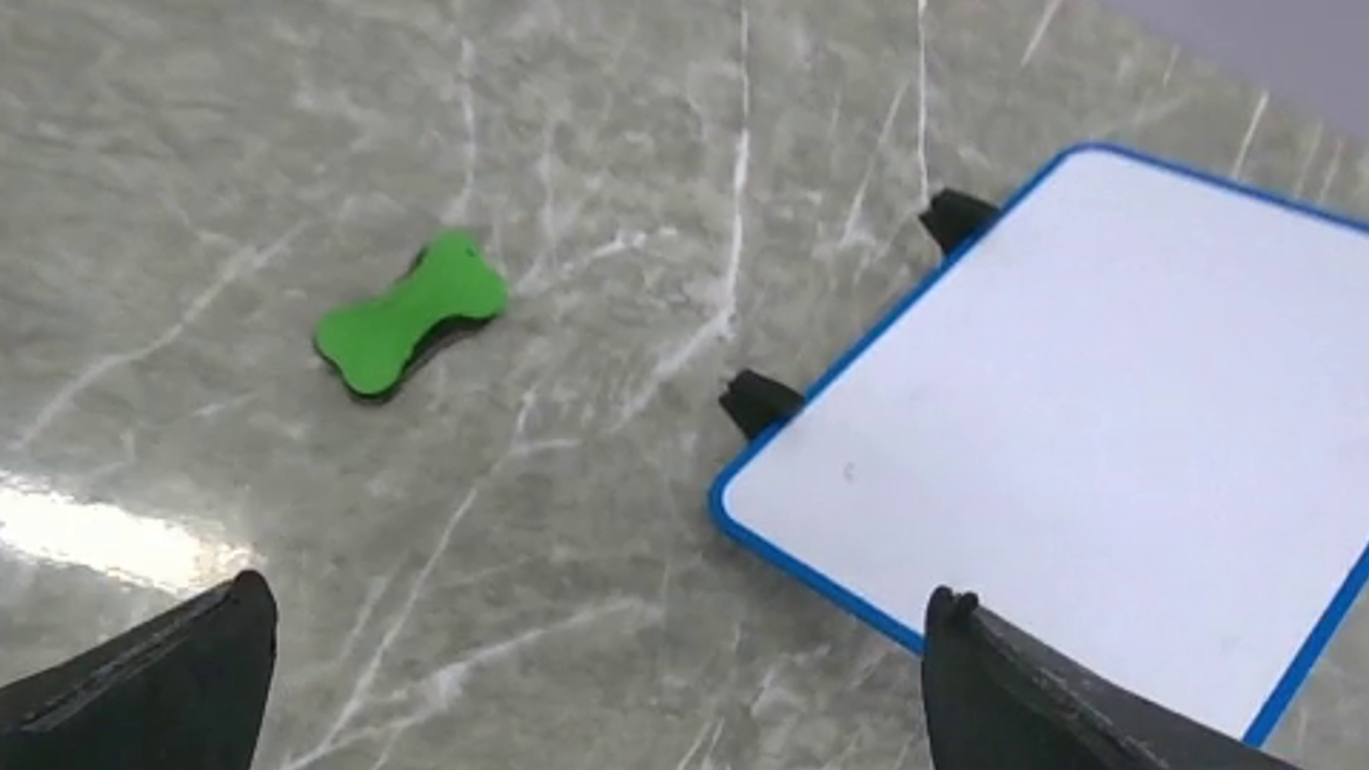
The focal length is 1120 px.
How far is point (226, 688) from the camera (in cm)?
13.2
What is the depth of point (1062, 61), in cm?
59.8
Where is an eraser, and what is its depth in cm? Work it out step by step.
Position in the image: (412, 315)
Opposite edges: (335, 372), (486, 259)
Apparent size = √((486 − 335)² + (372 − 259)²) = 189 px
Actual size ≈ 7.3 cm
Distance from the camera = focal length × actual size / apparent size = 1120 × 7.3 / 189 = 43.3 cm
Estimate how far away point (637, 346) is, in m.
0.474
